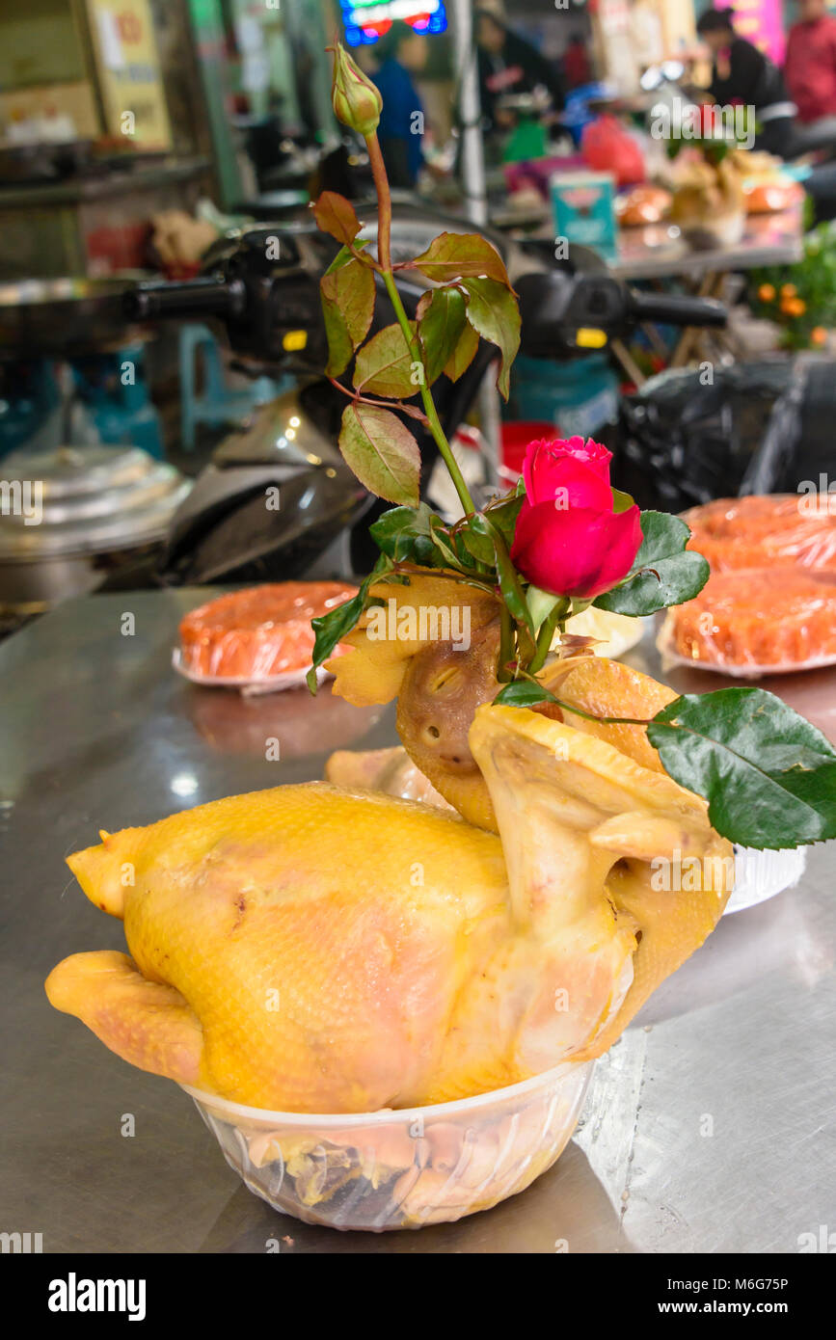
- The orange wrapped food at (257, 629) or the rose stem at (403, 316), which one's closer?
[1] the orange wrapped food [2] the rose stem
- [2]
